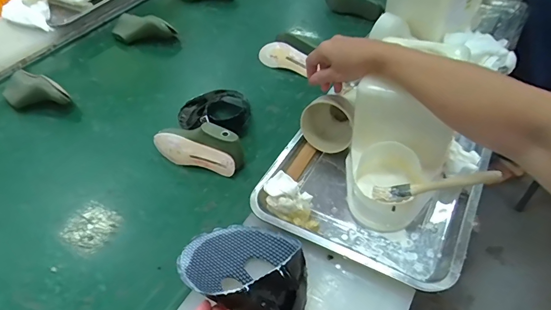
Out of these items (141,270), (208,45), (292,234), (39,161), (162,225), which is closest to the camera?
(292,234)

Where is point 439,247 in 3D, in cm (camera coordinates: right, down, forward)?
(21.6, 12.2, 47.6)

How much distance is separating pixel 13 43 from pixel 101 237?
732 mm

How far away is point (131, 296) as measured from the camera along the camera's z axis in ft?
1.700

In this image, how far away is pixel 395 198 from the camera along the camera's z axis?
47.0 centimetres

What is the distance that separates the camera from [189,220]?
611 mm

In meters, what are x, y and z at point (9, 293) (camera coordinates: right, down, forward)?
(-0.390, 0.203, 0.530)

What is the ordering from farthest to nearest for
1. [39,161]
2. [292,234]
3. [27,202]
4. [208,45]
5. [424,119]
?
[208,45]
[39,161]
[27,202]
[292,234]
[424,119]

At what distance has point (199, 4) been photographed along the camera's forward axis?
1.240 m

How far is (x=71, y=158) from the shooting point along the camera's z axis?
74.5 cm

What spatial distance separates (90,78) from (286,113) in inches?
20.94

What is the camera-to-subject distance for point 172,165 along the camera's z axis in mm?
693

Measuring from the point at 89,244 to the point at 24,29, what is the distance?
2.584 ft

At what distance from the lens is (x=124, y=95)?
863 mm

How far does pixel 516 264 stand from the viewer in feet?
3.948

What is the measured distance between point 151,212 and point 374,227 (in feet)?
1.227

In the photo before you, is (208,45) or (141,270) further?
(208,45)

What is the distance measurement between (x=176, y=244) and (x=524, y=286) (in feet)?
3.714

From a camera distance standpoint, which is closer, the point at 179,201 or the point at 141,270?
the point at 141,270

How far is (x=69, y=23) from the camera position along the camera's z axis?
1059 mm

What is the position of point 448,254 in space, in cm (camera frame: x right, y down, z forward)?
(22.1, 12.6, 46.0)

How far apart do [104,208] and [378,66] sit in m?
0.507
